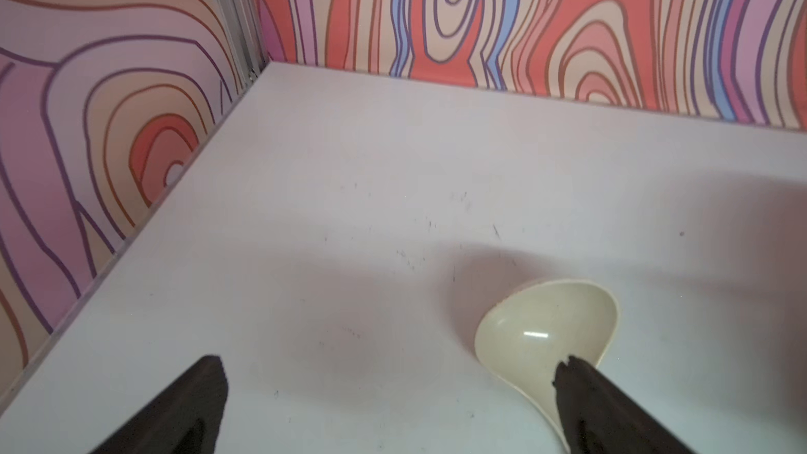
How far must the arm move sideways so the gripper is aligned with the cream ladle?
Right: 11.5cm
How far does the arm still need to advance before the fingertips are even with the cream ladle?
11.6cm
